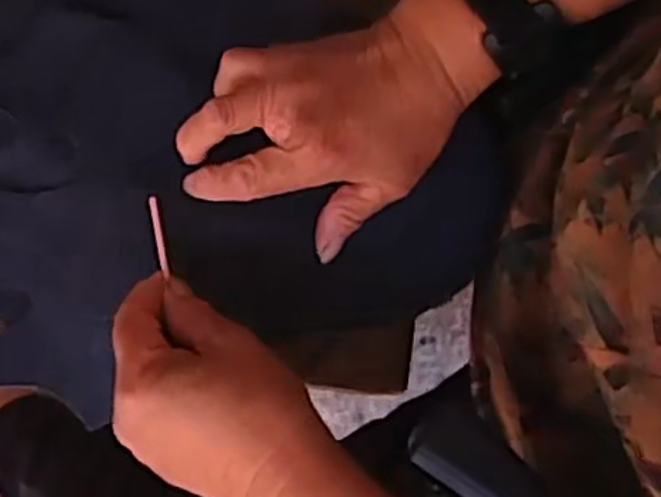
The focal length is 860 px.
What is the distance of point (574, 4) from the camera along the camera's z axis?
1.274 feet

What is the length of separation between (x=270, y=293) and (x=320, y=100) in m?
0.107

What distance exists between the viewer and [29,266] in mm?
436

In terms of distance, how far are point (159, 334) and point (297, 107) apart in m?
0.121

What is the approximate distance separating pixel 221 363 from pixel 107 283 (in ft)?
0.329

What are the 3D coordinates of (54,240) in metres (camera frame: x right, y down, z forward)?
(-0.140, -0.004, 0.435)

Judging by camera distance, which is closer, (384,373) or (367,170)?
(367,170)

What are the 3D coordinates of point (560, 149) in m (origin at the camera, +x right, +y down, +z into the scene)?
(0.110, -0.049, 0.418)

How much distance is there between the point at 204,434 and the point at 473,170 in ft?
0.666

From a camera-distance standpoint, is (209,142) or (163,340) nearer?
(163,340)

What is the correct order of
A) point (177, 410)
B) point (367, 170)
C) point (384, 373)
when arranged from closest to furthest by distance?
point (177, 410), point (367, 170), point (384, 373)

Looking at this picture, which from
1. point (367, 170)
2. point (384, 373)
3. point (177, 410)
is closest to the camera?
point (177, 410)

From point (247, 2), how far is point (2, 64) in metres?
0.136

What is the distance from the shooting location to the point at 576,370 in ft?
1.283

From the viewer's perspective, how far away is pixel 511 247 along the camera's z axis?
42.7 centimetres

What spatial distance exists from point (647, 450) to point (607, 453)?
12.7cm

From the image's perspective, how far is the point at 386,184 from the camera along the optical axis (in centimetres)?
41.8

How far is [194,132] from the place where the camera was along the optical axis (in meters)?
0.416

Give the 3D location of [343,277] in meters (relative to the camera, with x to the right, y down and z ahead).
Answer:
(0.006, 0.014, 0.452)

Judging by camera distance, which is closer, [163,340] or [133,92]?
[163,340]

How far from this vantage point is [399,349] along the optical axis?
455mm

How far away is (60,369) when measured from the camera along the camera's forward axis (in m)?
0.437

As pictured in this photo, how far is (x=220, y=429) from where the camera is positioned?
355 millimetres
